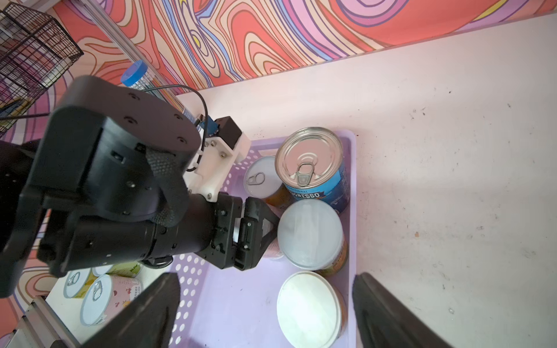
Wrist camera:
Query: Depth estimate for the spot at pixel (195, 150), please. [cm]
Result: 13.3 cm
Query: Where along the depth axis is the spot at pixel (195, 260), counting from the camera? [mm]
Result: 327 mm
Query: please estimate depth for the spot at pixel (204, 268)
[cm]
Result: 34.3 cm
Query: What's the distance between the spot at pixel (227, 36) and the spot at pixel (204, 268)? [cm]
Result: 57.6 cm
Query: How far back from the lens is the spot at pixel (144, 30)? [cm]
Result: 64.3 cm
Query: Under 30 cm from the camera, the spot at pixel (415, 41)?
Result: No
